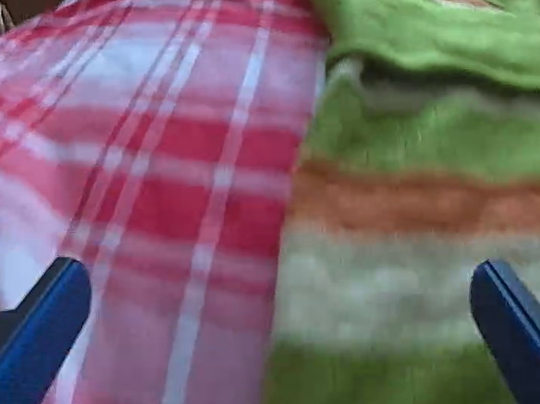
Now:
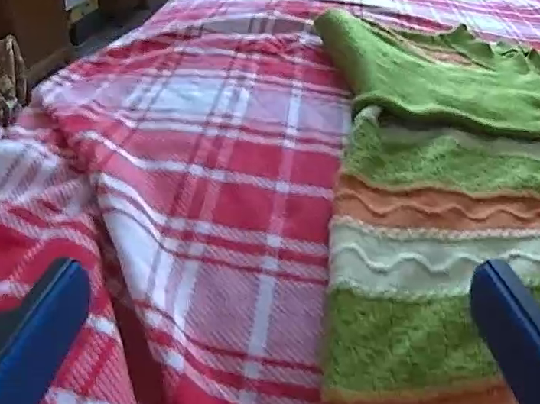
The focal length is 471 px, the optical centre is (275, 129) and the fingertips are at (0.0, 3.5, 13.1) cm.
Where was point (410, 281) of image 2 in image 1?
[393, 316]
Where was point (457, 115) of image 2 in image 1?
[467, 69]
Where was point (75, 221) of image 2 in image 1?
out of view
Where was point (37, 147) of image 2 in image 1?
out of view
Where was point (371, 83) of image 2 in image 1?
[354, 30]
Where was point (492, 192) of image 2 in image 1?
[513, 175]
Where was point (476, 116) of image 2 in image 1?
[493, 69]
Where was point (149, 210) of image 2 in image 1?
[47, 217]
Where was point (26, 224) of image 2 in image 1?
out of view
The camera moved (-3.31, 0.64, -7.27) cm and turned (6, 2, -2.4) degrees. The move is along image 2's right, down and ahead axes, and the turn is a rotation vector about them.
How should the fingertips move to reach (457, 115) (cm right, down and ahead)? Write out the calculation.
Same point in image 1: (467, 69)
Lens distortion: too large to triangulate
Depth ≈ 30.7 cm
Right of the camera ≈ 12.6 cm
Down from the camera ≈ -1.0 cm
Offset = (right, down, depth) - fingertips = (12.6, -1.0, 30.7) - (0.0, 3.5, 13.1) = (12.6, -4.5, 17.6) cm
Would the fingertips close on that exact spot? no
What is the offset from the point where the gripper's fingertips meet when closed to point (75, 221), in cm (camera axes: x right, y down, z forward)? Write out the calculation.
Same point in image 1: out of view, so can't triangulate
Depth ≈ 20.8 cm
Right of the camera ≈ -9.6 cm
Down from the camera ≈ 4.4 cm
Offset = (right, down, depth) - fingertips = (-9.6, 4.4, 20.8) - (0.0, 3.5, 13.1) = (-9.6, 0.9, 7.7) cm
Would the fingertips close on that exact spot? no
